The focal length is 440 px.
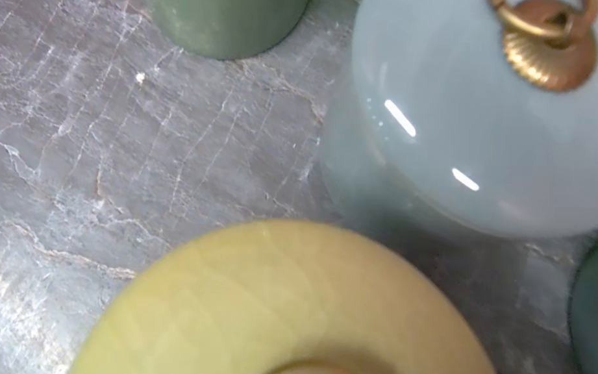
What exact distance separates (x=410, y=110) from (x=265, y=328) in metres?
0.06

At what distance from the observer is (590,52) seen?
9.9 centimetres

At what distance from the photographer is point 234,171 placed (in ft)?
0.61

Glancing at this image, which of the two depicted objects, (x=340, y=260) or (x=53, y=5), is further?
(x=53, y=5)

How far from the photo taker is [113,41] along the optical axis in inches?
7.60

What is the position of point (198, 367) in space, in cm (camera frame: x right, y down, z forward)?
(-1.6, 2.6, 7.0)

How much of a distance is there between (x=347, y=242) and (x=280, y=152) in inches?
4.37

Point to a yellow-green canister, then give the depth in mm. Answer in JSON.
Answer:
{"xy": [266, 344], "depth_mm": 71}

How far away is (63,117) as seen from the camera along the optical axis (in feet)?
0.60

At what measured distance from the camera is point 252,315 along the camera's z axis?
0.241 ft

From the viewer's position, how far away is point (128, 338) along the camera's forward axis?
73 millimetres

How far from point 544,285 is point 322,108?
0.378ft

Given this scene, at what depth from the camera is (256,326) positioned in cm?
7.3

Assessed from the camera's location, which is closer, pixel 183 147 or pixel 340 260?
pixel 340 260

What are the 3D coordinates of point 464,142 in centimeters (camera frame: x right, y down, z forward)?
(3.6, -0.9, 9.9)

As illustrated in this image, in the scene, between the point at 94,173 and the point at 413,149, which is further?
the point at 94,173

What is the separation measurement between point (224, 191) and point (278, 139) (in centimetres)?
3.2

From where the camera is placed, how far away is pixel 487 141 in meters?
0.10
